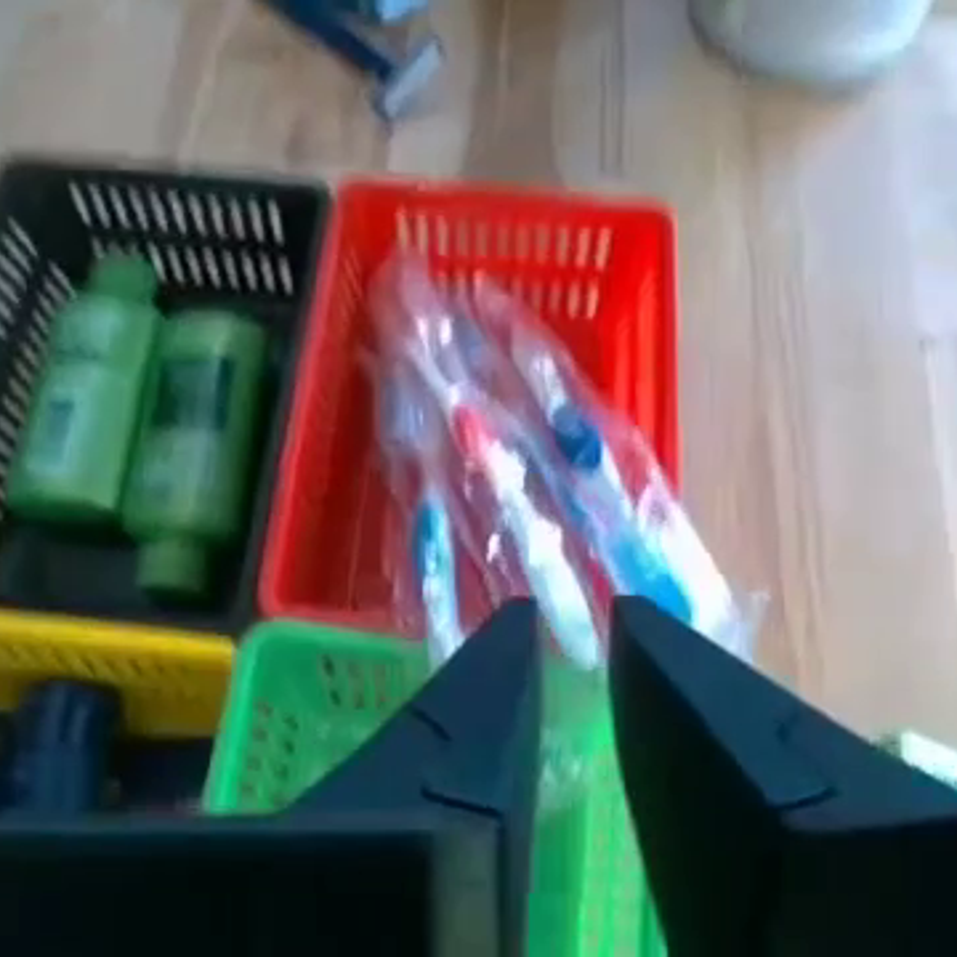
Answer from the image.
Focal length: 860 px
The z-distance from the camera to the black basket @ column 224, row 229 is 0.306 m.
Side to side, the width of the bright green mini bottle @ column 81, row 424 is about 0.033 m.
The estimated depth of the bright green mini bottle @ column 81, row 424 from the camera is 0.277 m.
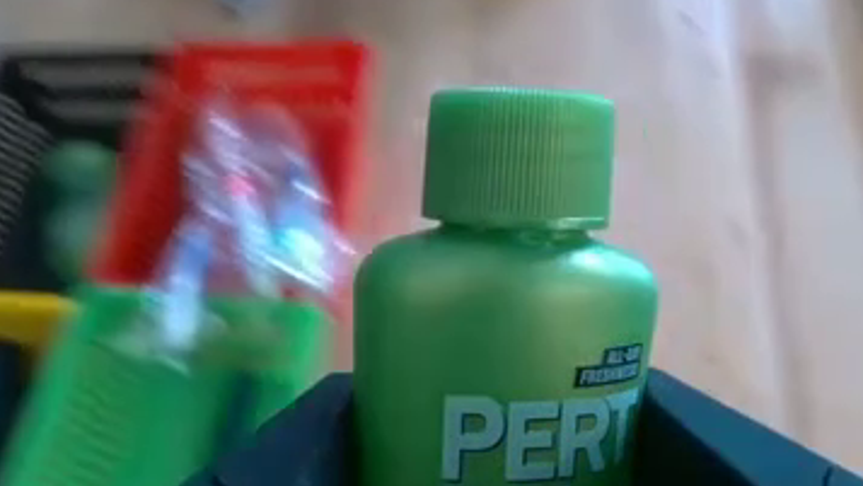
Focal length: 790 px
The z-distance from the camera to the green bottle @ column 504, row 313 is 0.082 m.
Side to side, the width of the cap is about 0.015 m.
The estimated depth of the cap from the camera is 0.086 m.
